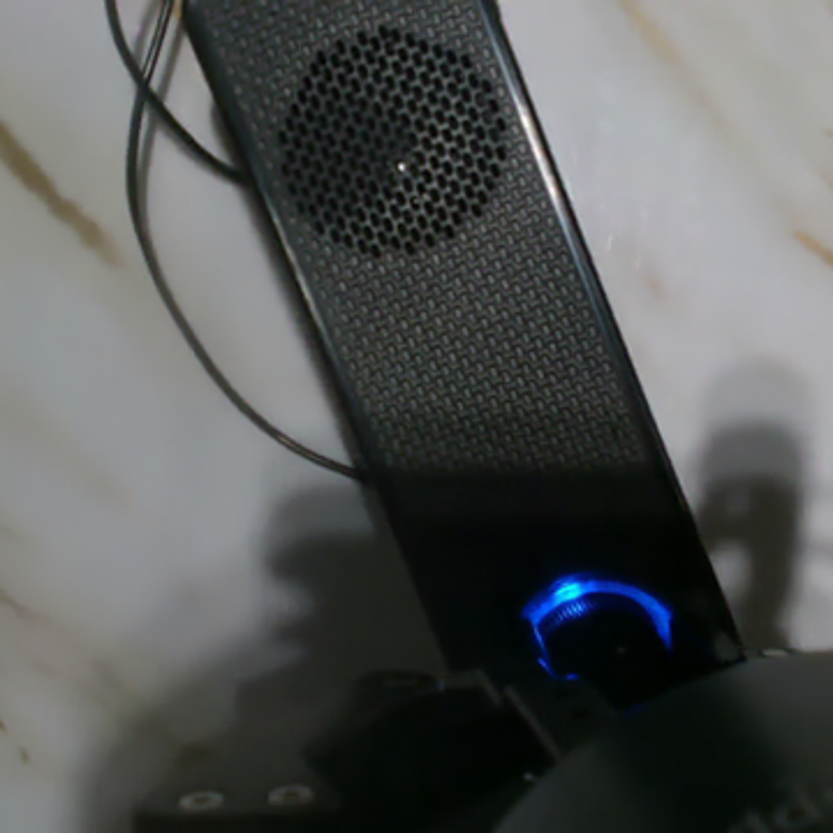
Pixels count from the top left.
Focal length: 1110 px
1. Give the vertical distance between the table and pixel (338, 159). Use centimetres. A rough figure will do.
Its height is 6 cm.
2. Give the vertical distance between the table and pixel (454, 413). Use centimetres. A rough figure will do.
It's 6 cm up.
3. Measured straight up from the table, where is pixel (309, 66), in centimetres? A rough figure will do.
It's 6 cm up.
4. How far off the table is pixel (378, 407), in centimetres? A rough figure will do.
It's 6 cm up.
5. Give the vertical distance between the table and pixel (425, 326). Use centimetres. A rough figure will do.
It's 6 cm up.
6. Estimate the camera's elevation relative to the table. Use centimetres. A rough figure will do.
It's 28 cm up.
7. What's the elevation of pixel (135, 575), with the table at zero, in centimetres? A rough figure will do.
Its height is 0 cm.
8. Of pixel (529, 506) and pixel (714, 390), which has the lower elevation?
It's pixel (714, 390).
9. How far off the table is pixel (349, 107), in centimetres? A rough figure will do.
Its height is 6 cm.
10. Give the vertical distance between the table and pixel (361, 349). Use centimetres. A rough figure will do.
It's 6 cm up.
